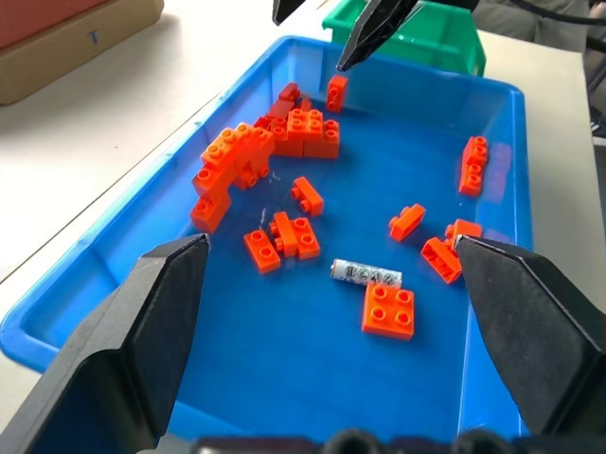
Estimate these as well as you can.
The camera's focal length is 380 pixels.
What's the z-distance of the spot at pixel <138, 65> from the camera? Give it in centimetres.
44 cm
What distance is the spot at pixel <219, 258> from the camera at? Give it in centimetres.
26 cm
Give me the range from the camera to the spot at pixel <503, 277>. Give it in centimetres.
8 cm
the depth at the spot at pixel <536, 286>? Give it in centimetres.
7 cm
